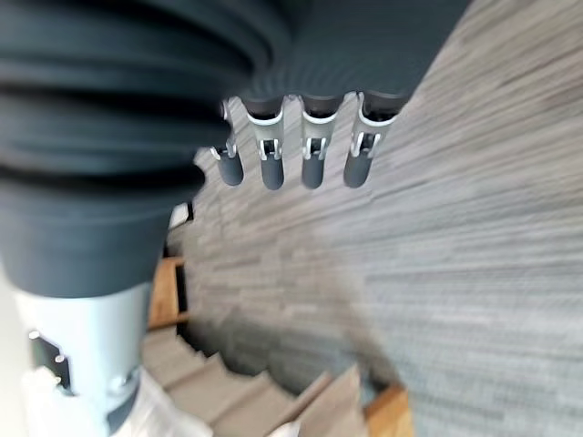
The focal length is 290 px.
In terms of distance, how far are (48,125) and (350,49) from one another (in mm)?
64

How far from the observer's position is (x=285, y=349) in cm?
97.2

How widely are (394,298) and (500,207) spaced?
11.13 inches

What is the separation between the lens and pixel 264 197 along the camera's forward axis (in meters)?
1.009

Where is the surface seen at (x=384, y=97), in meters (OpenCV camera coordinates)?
(0.034, -0.043, 0.091)

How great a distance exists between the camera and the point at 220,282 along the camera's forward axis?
1267 millimetres

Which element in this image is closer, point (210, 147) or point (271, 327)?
point (210, 147)

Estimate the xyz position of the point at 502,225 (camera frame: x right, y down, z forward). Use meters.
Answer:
(0.399, -0.012, 0.512)

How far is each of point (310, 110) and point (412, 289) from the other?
0.621 m

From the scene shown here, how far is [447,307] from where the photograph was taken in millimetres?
590

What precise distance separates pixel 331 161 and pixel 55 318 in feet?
2.481

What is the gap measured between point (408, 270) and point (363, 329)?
20.3 centimetres

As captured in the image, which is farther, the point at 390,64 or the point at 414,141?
the point at 414,141

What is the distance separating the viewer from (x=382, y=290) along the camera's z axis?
0.696 metres

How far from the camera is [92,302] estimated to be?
9.4cm

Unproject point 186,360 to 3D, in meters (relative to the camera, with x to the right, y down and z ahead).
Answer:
(-0.322, 0.453, 1.015)

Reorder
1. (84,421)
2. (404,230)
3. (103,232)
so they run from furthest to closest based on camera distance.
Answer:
1. (404,230)
2. (84,421)
3. (103,232)

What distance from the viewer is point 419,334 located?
0.635m

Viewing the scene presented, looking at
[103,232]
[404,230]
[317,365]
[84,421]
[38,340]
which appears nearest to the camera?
[103,232]

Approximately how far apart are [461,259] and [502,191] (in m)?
0.142

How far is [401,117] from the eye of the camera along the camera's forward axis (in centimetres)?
63.1

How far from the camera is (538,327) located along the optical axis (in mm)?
484

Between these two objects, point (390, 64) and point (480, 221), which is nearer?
point (390, 64)
